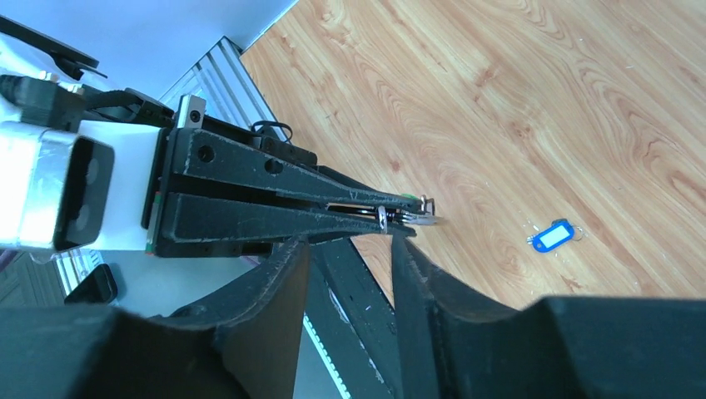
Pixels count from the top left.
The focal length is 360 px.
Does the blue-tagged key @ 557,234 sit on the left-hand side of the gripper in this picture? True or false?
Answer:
false
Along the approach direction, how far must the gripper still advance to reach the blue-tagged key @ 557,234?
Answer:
0.156m
